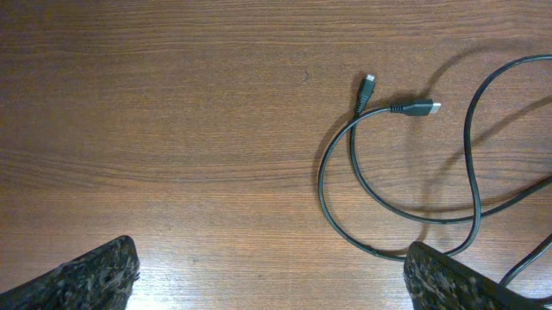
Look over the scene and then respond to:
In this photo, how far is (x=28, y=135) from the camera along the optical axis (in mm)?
363

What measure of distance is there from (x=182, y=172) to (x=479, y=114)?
36.0 cm

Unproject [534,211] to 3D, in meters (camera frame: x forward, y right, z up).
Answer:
(0.316, 0.294, -0.064)

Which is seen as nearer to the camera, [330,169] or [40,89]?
[330,169]

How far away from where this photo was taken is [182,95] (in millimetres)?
347

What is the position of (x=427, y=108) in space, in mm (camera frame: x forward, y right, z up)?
(314, 170, 54)

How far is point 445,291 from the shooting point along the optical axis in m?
0.076

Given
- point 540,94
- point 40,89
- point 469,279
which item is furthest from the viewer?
point 40,89

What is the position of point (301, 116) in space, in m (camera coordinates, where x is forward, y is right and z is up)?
(0.336, 0.030, 0.047)

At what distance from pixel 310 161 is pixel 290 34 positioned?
0.155 metres

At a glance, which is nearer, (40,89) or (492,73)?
(492,73)

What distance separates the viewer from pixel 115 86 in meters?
0.354

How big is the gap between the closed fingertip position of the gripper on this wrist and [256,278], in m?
0.274

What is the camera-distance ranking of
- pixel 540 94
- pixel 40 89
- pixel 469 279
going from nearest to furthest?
1. pixel 469 279
2. pixel 540 94
3. pixel 40 89

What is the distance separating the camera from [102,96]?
355 millimetres

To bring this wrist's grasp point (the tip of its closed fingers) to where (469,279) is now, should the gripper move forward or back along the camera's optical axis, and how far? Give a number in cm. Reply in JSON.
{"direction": "back", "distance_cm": 2.7}

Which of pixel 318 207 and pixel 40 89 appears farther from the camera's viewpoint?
pixel 40 89

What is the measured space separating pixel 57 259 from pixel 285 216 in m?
0.304

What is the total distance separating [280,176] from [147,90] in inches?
7.84

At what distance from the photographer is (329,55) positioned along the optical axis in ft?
1.092

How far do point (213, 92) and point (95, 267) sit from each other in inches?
11.58

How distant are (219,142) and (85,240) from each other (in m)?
0.218

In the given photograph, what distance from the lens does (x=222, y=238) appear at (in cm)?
34.4

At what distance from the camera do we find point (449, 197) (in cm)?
32.3

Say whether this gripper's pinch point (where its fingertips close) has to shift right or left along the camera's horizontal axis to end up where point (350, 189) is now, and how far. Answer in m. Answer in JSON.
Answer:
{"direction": "right", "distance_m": 0.089}

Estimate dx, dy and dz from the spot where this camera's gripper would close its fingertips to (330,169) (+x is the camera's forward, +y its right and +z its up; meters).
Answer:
(0.238, 0.065, 0.017)

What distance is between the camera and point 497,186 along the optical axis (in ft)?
1.047
